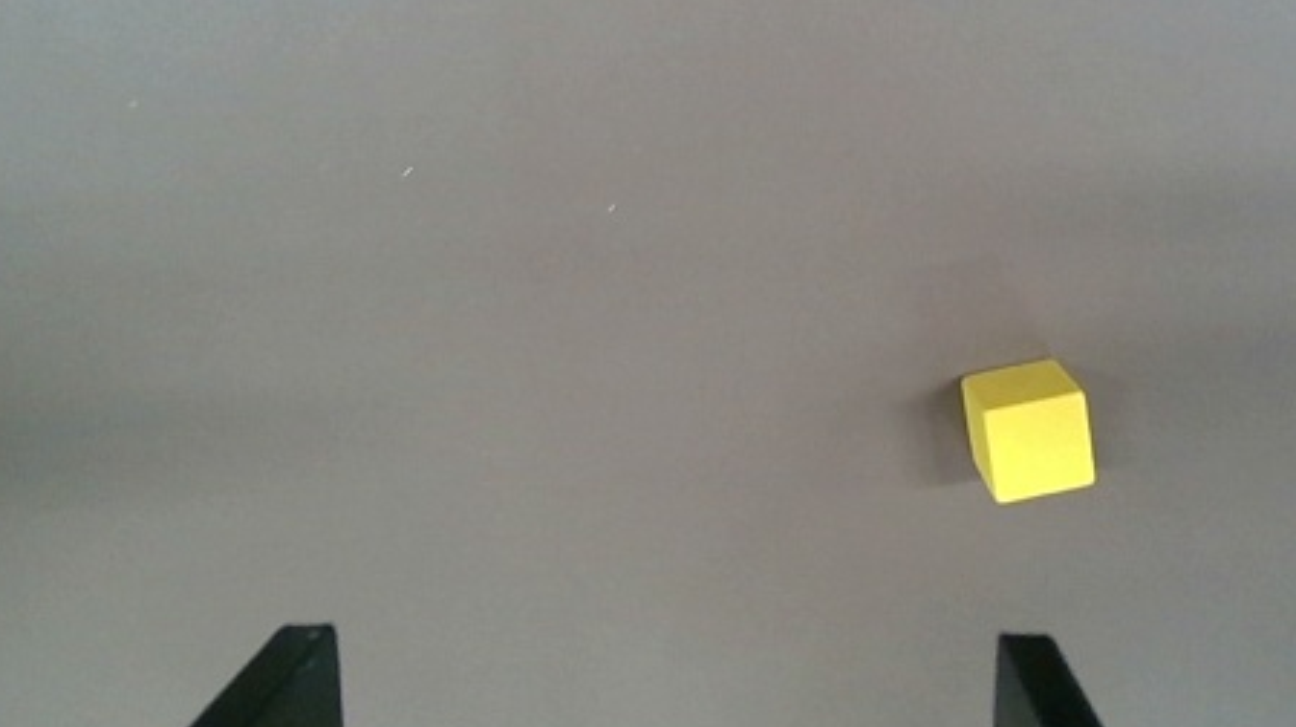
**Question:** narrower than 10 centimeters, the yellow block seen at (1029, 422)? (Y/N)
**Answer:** Y

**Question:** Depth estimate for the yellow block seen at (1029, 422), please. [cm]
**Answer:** around 52.8 centimeters

